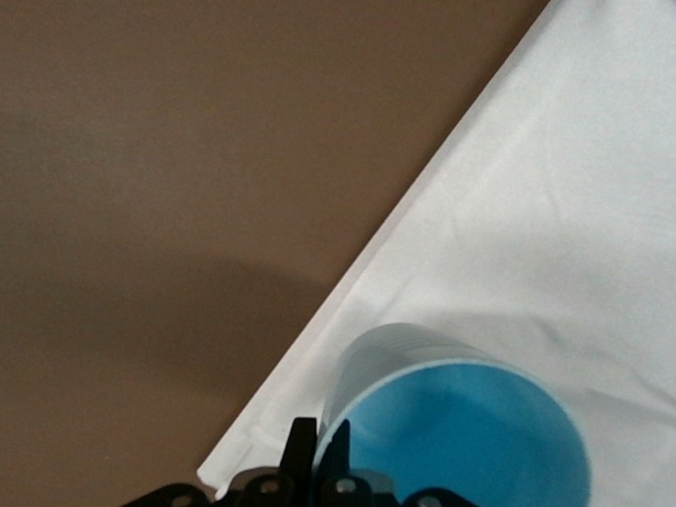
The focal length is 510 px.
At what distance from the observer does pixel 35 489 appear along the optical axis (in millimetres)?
282

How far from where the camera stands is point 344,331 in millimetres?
272

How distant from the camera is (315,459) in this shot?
132 mm

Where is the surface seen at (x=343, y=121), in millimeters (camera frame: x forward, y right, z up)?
(265, 3, 68)

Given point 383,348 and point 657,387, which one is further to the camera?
point 657,387

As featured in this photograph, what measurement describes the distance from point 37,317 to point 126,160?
0.098 m

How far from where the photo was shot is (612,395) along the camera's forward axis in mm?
276

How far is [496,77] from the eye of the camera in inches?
10.33

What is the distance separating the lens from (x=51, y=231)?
10.62 inches

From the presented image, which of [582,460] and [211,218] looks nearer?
[582,460]

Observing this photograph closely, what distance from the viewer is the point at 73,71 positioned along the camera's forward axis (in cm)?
26.3

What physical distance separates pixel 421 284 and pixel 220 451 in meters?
0.144

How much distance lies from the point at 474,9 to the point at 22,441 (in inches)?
13.25

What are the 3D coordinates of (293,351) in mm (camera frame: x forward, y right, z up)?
(274, -24, -53)

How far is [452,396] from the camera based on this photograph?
238mm

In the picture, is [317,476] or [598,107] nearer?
[317,476]

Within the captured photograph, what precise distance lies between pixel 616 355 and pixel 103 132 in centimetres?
30.2
